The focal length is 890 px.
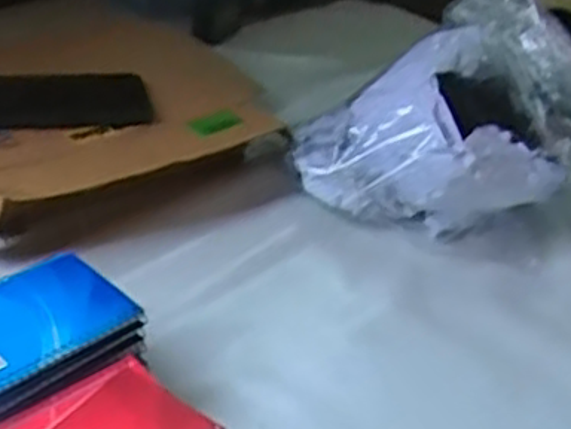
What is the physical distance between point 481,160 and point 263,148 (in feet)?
0.71

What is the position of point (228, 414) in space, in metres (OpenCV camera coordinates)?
(-0.040, 0.140, 0.619)

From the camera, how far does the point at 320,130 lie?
0.86 m

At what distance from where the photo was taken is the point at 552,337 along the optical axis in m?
0.75

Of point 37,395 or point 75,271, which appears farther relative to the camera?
point 75,271

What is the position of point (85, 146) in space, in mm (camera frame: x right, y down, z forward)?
(-174, -59, 767)

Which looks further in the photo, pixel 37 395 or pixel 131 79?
pixel 131 79

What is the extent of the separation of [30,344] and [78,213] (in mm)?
234

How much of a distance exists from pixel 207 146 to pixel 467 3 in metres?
0.30

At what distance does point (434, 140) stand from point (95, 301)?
0.34 meters

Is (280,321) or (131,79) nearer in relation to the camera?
(280,321)

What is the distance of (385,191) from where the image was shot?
80.9 centimetres

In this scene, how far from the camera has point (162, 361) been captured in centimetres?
63.5

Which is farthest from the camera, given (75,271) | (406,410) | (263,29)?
(263,29)

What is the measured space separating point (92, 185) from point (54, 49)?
226 mm

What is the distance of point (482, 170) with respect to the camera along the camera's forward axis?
78.0cm

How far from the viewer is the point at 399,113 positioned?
81.2 centimetres

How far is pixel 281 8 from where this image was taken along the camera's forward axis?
1.18 m

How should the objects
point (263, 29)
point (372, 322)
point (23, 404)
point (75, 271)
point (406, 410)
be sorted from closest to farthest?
point (23, 404), point (75, 271), point (406, 410), point (372, 322), point (263, 29)

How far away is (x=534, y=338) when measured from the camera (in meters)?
0.74

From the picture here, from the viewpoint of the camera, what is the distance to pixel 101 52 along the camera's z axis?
890 millimetres

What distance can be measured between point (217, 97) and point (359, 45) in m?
0.37

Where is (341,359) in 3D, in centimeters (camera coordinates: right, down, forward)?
(4.3, 11.3, 69.4)
